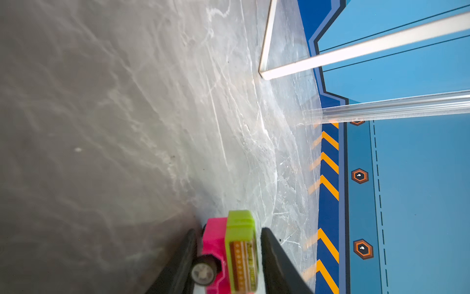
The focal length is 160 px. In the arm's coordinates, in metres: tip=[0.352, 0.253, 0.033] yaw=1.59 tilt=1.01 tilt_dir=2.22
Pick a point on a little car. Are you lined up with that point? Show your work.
Little car: pixel (226, 268)
Going straight down, the gripper lands at: (227, 236)
Error right in the picture ≈ -0.009 m
Error up in the picture ≈ -0.010 m
Picture right, in the arm's axes = (cos(yaw), sin(yaw)) = (cos(1.59), sin(1.59)) = (-0.019, 1.000)
Picture up, in the arm's axes = (-sin(yaw), cos(yaw)) = (-1.000, -0.019)
Move = error right × picture right + error up × picture up = -0.009 × (-0.019, 1.000) + (-0.010) × (-1.000, -0.019) = (0.010, -0.009) m
Target = tip + move = (0.352, 0.253) + (0.010, -0.009) = (0.362, 0.244) m
Distance to move = √(0.010² + (-0.009)²) = 0.013 m
Lined up (within 0.02 m)? 0.013 < 0.02, so yes
